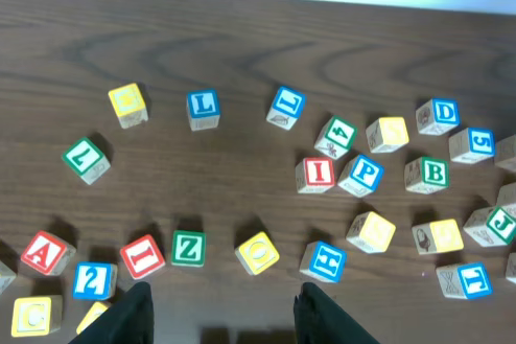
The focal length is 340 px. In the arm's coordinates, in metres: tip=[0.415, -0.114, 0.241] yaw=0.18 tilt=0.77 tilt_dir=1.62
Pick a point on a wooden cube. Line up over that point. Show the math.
Wooden cube: at (37, 311)
Going straight down, the gripper lands at: (187, 292)
Offset right in the picture ≈ -0.126 m
Offset up in the picture ≈ -0.016 m
Picture right, in the arm's axes = (cos(yaw), sin(yaw)) = (cos(0.18), sin(0.18)) = (0.984, 0.179)
Picture up, in the arm's axes = (-sin(yaw), cos(yaw)) = (-0.179, 0.984)
Move = offset right × picture right + offset up × picture up = -0.126 × (0.984, 0.179) + (-0.016) × (-0.179, 0.984) = (-0.121, -0.038) m
Goal = tip + move = (0.415, -0.114) + (-0.121, -0.038) = (0.294, -0.152) m
Distance to move = √((-0.121)² + (-0.038)²) = 0.127 m
Lined up before moving (within 0.02 m)? 0.127 ≥ 0.02, so no
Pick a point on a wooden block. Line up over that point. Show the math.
Wooden block: at (257, 254)
Going straight down, the gripper lands at: (187, 292)
Offset right in the picture ≈ 0.062 m
Offset up in the picture ≈ 0.034 m
Picture right, in the arm's axes = (cos(yaw), sin(yaw)) = (cos(0.18), sin(0.18)) = (0.984, 0.179)
Picture up, in the arm's axes = (-sin(yaw), cos(yaw)) = (-0.179, 0.984)
Move = offset right × picture right + offset up × picture up = 0.062 × (0.984, 0.179) + 0.034 × (-0.179, 0.984) = (0.055, 0.045) m
Goal = tip + move = (0.415, -0.114) + (0.055, 0.045) = (0.470, -0.069) m
Distance to move = √(0.055² + 0.045²) = 0.071 m
Lined up before moving (within 0.02 m)? 0.071 ≥ 0.02, so no
